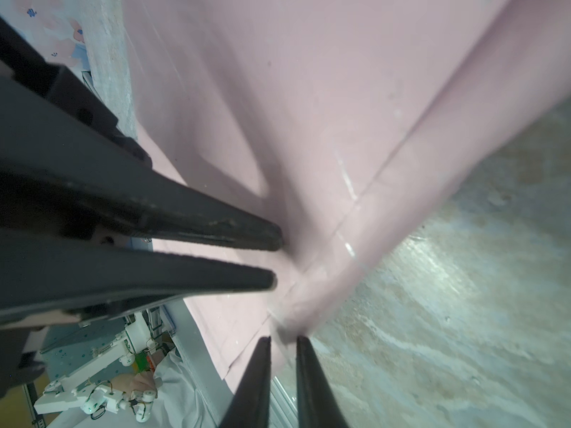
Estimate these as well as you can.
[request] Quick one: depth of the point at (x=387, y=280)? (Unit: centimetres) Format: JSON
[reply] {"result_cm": 14.4}
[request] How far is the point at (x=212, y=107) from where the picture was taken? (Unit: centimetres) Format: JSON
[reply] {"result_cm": 7.8}
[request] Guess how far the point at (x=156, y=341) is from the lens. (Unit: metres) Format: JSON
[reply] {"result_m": 0.945}
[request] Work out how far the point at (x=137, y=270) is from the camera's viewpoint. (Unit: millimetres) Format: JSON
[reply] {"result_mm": 53}
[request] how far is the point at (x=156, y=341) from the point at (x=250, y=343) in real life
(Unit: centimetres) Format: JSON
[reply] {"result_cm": 103.7}
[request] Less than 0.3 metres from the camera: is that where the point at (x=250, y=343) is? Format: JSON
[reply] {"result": true}
